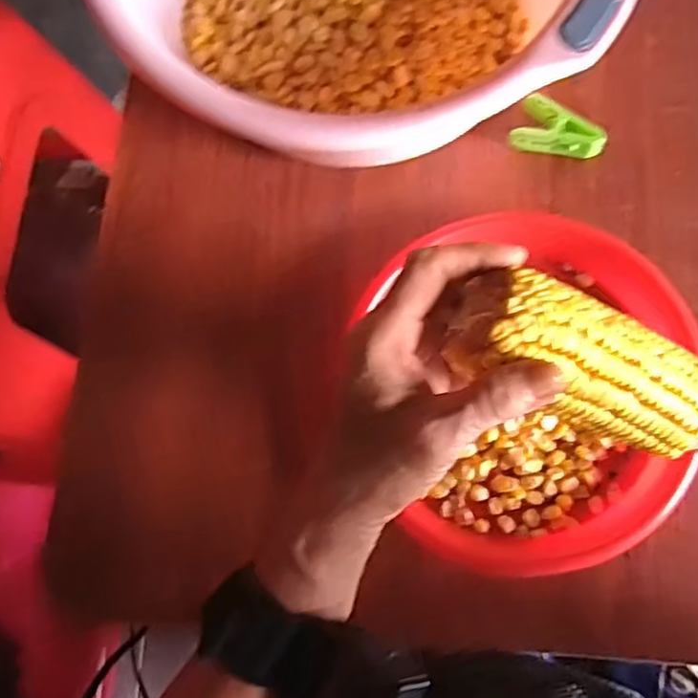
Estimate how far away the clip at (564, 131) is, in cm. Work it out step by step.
Edge pixels: (521, 106), (607, 143)
Actual size ≈ 6.1 cm
Size in the image = √((607 - 521)² + (143 - 106)²) = 94 px
Focal length ≈ 670 px
Distance = focal length × actual size / size in the image = 670 × 6.1 / 94 = 43.5 cm
